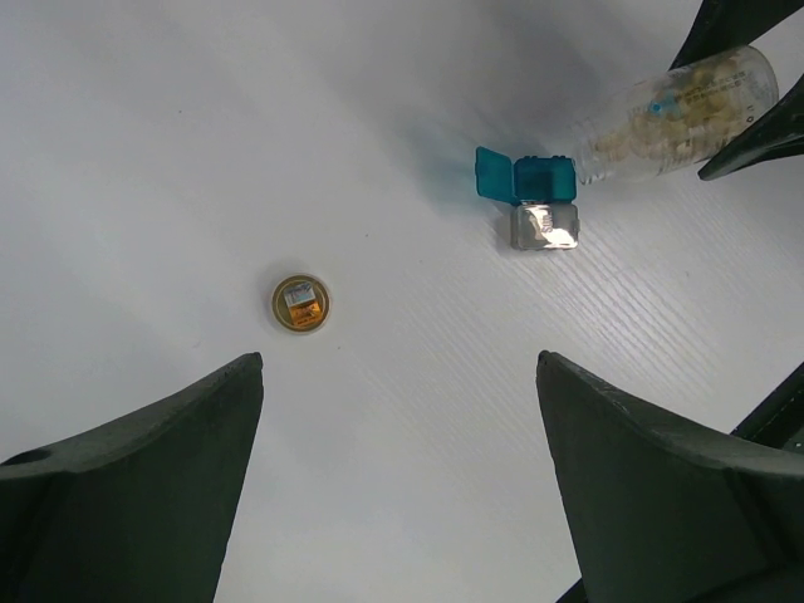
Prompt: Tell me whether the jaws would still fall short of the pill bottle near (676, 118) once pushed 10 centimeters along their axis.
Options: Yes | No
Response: Yes

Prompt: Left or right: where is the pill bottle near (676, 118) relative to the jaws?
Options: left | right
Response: right

